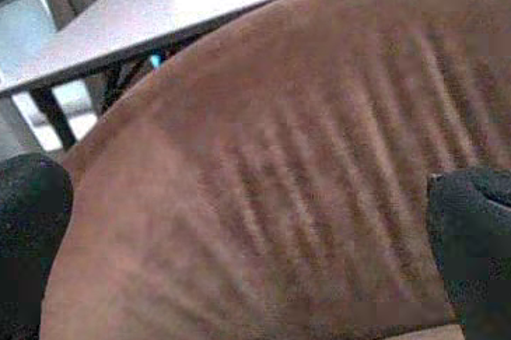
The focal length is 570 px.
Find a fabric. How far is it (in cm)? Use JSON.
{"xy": [245, 244], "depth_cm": 61.7}
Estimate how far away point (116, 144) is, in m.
0.636
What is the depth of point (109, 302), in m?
0.553
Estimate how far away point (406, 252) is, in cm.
60.9
